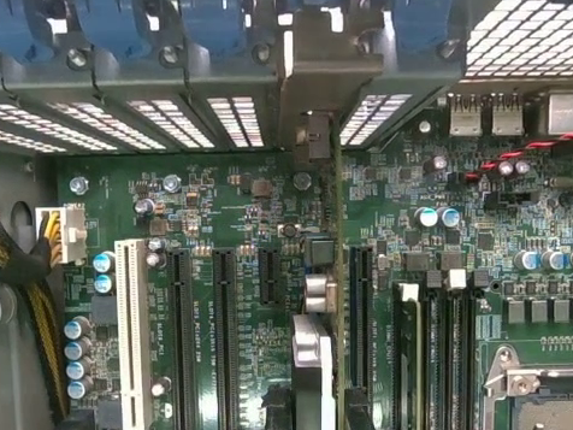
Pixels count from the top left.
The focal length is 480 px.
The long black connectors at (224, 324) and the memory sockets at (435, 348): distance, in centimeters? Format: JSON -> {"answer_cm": 9.7}
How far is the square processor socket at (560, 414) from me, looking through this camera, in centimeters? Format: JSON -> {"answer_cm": 21.3}
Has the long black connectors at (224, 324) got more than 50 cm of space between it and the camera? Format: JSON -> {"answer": false}
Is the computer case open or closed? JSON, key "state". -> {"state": "open"}
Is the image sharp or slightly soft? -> Slightly soft
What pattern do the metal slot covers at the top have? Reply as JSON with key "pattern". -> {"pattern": "grid of holes"}
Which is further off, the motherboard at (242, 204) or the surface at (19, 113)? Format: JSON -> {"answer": "motherboard at (242, 204)"}
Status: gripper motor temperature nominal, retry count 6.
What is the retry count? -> 6 retries
